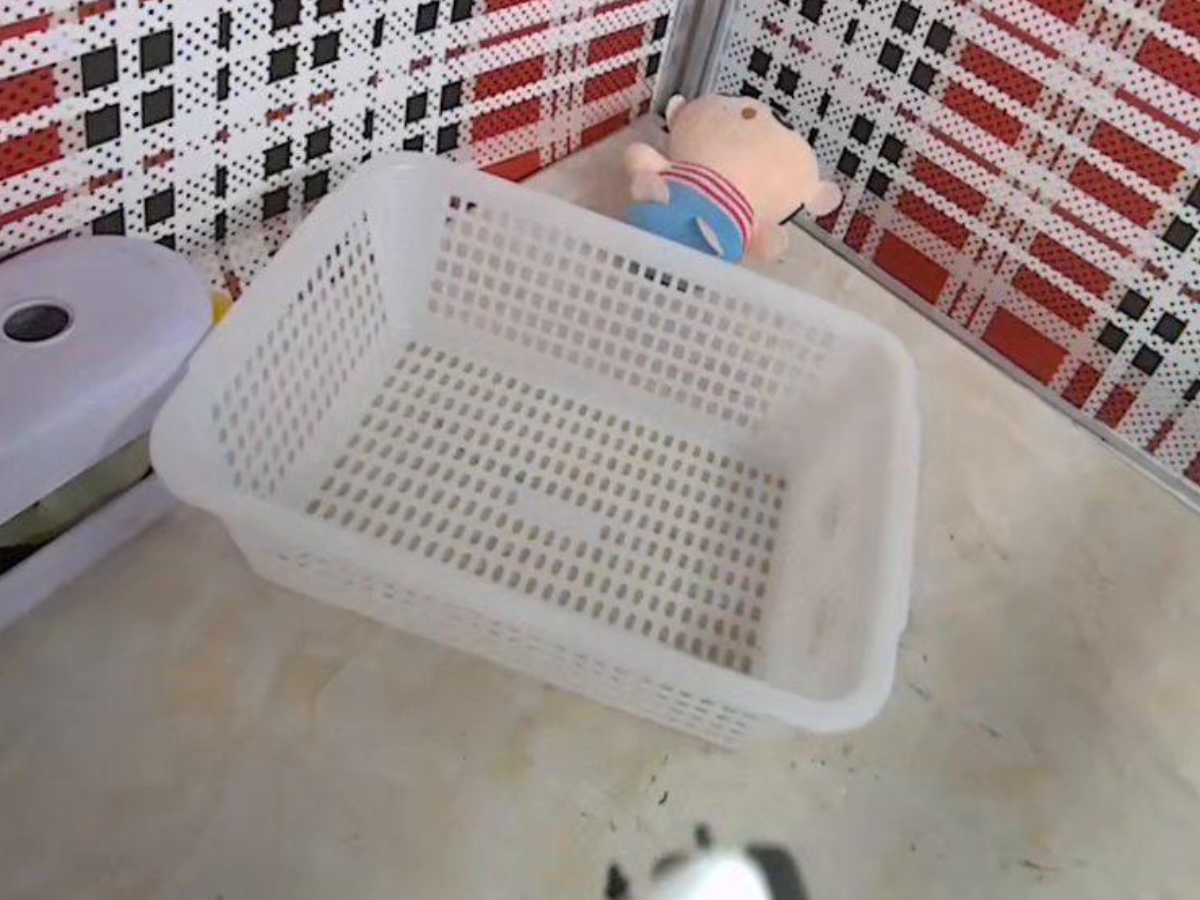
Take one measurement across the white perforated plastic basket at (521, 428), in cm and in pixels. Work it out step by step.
Actual size ≈ 35.9 cm
Opposite edges: (225, 320), (909, 571)
Size in pixels = √((909 − 225)² + (571 − 320)²) = 729 px
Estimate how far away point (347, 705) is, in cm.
53.0
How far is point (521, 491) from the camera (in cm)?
63.9
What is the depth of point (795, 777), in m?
0.57
